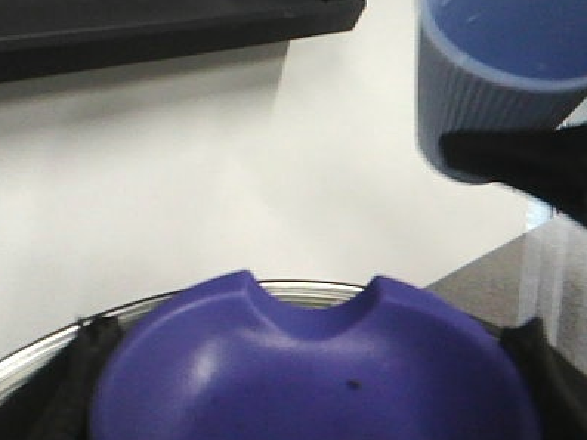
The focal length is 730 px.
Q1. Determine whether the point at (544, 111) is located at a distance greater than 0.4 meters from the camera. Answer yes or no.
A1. no

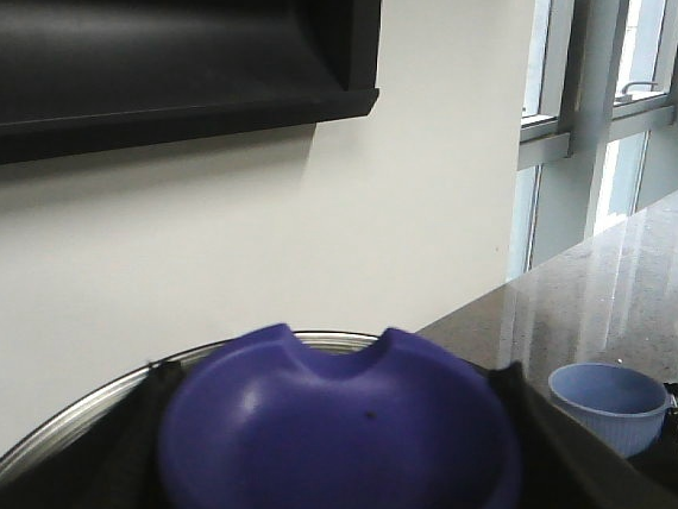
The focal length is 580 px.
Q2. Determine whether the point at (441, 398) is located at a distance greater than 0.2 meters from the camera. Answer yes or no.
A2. no

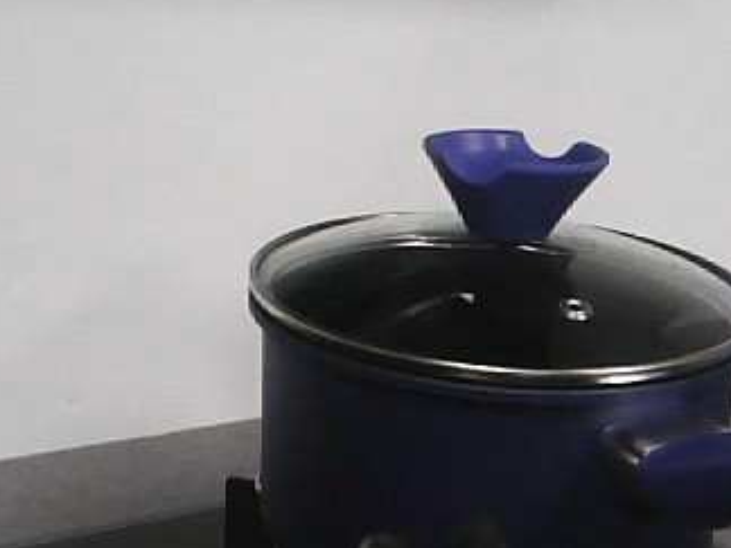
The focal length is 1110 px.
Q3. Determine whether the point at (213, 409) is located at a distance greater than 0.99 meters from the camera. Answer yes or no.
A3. no

